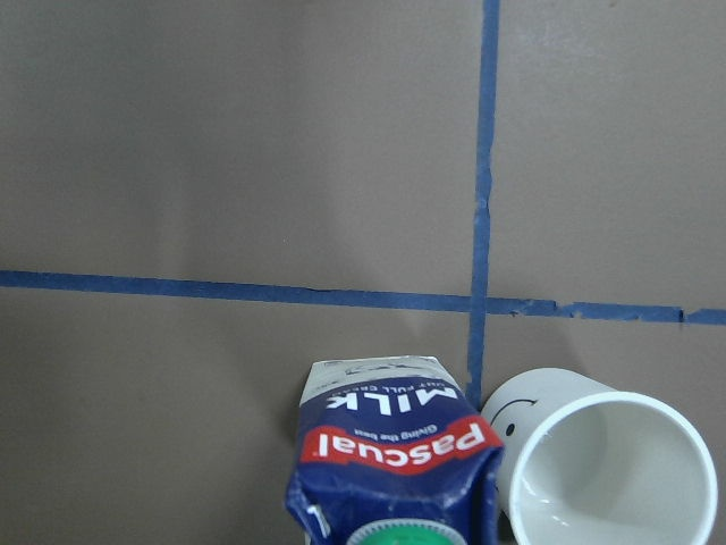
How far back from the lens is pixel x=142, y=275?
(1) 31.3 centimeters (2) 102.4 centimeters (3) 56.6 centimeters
1
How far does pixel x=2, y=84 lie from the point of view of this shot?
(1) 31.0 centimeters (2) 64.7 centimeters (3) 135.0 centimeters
1
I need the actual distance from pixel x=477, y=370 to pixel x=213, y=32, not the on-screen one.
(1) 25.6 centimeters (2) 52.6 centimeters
1
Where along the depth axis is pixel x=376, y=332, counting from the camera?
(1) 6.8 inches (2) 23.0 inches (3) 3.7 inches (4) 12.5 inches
4
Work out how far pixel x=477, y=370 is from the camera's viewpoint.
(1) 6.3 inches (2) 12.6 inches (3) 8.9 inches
2
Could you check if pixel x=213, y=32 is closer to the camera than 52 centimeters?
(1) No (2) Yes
2
